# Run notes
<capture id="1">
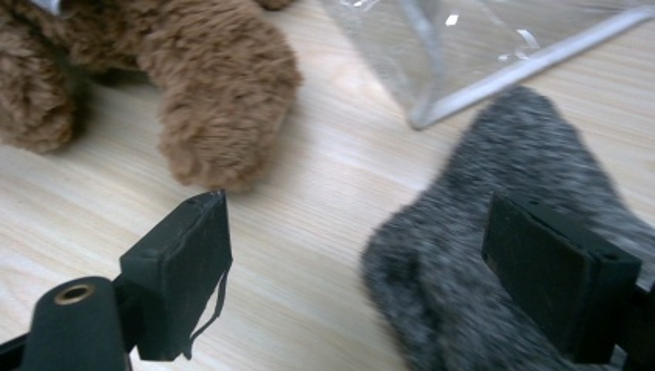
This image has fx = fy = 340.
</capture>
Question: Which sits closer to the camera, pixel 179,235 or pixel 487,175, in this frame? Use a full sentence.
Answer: Of pixel 179,235 and pixel 487,175, nearest the camera position is pixel 179,235.

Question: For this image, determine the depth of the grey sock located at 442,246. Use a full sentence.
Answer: The z-distance from the camera to the grey sock located at 442,246 is 13.9 cm.

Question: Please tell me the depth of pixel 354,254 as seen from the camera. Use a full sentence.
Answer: The depth of pixel 354,254 is 16.3 cm.

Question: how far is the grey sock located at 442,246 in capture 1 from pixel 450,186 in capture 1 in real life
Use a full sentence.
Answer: The segment joining pixel 450,186 in capture 1 and the grey sock located at 442,246 in capture 1 has a length of 3.6 cm.

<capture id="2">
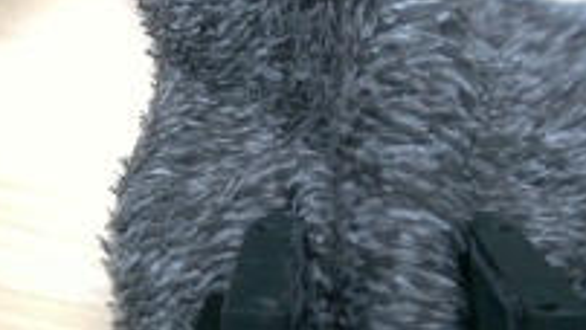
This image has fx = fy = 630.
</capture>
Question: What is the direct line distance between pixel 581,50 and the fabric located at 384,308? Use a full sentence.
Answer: distance from pixel 581,50 to the fabric located at 384,308 is roughly 9.1 cm

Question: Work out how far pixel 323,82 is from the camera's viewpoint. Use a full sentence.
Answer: The camera sees pixel 323,82 at a depth of 11.8 cm.

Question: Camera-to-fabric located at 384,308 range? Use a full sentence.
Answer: From the look of it, the fabric located at 384,308 is 8.9 cm from the camera.

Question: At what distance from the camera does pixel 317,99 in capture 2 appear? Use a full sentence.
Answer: The depth of pixel 317,99 in capture 2 is 11.9 cm.

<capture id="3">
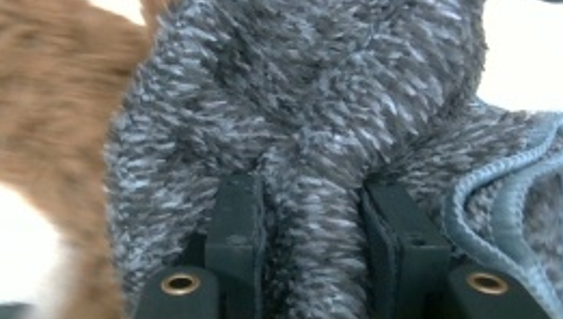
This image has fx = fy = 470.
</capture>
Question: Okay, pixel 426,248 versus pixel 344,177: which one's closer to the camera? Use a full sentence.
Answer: Out of pixel 426,248 and pixel 344,177, closest to the camera is pixel 426,248.

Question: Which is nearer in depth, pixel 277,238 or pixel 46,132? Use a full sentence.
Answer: Pixel 277,238 and pixel 46,132 differ in depth, and the closer of them is pixel 277,238.

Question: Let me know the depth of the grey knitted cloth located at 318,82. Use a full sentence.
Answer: From where the picture was taken, the grey knitted cloth located at 318,82 is about 10.8 cm away.

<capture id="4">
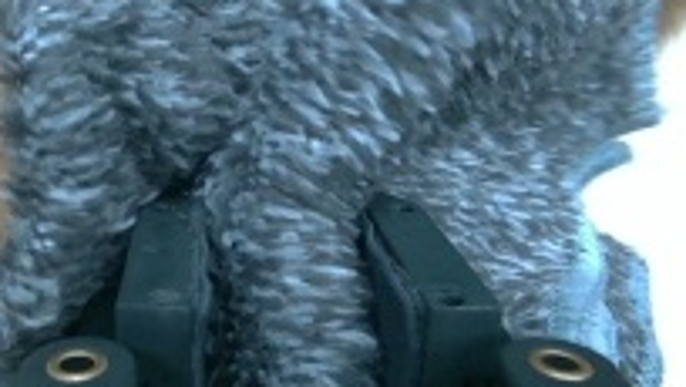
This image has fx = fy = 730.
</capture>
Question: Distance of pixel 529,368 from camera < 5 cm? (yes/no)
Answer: no

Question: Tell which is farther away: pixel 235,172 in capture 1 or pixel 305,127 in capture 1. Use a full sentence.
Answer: Of pixel 235,172 in capture 1 and pixel 305,127 in capture 1, the camera is farther from pixel 305,127 in capture 1.

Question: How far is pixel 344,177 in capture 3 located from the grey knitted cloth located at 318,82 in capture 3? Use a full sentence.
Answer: A string stretched from pixel 344,177 in capture 3 to the grey knitted cloth located at 318,82 in capture 3 would measure 2.5 cm.

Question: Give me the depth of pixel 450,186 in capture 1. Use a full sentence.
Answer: The estimated depth of pixel 450,186 in capture 1 from the camera is 16.2 cm.

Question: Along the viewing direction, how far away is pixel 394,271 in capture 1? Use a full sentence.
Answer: Pixel 394,271 in capture 1 is at a depth of 14.3 cm.

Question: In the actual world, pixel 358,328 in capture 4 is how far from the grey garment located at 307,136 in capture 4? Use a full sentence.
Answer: As the crow flies, pixel 358,328 in capture 4 to the grey garment located at 307,136 in capture 4 is 2.4 cm.

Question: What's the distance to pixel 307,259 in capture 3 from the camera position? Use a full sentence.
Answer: From where the picture was taken, pixel 307,259 in capture 3 is about 9.0 cm away.

